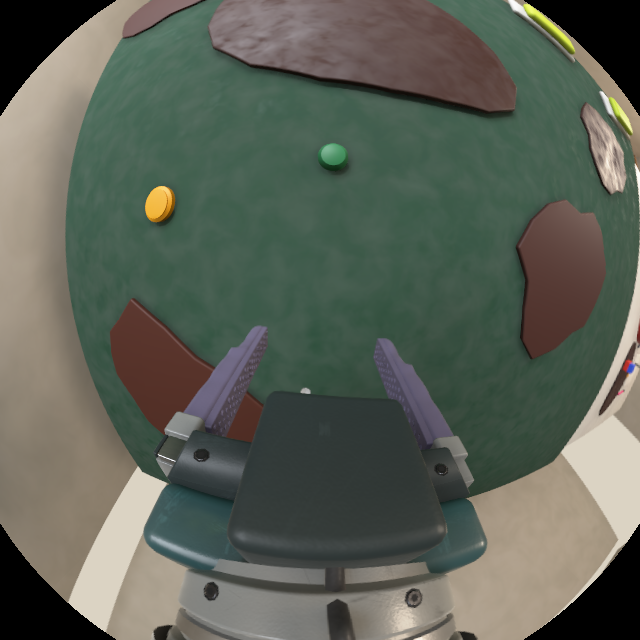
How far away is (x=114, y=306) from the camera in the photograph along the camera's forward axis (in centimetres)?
29.1

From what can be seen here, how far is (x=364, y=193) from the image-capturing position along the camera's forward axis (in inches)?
9.45

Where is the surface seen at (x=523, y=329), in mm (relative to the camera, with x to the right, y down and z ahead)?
(355, 17, 287)

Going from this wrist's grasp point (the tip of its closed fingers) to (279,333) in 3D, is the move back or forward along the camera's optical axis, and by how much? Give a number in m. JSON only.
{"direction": "forward", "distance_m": 0.135}

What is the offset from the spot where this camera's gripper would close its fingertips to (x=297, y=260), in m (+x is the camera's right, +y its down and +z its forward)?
(-0.029, -0.089, 0.102)

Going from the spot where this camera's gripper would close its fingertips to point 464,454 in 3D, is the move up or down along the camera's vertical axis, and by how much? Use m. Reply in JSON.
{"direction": "down", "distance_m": 0.033}

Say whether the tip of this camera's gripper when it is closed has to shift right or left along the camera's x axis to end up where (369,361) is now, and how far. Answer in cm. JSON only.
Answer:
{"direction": "right", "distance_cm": 6.9}

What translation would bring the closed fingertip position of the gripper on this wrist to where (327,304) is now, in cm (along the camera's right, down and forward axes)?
(0.8, -3.7, 12.0)

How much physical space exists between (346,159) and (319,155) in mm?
32

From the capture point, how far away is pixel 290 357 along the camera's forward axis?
1.032 feet

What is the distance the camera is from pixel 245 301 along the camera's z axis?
28.8 centimetres

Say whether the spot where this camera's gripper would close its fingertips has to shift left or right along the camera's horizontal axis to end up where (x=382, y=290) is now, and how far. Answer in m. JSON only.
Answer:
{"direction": "right", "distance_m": 0.078}

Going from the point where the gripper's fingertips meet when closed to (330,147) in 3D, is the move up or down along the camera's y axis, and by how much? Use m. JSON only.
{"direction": "up", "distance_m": 0.214}

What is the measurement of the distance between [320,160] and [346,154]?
0.03 m

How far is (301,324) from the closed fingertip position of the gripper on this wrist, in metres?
0.13

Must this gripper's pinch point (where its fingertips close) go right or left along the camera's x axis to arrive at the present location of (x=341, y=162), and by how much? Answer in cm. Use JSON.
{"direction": "right", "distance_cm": 2.3}

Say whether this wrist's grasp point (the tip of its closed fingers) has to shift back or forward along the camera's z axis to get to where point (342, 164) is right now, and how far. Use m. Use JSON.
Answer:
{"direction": "forward", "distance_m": 0.052}

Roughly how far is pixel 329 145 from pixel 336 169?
0.103 feet

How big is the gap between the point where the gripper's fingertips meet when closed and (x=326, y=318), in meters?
0.13

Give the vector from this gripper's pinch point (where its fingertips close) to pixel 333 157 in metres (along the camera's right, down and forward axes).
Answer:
(0.014, -0.201, 0.045)
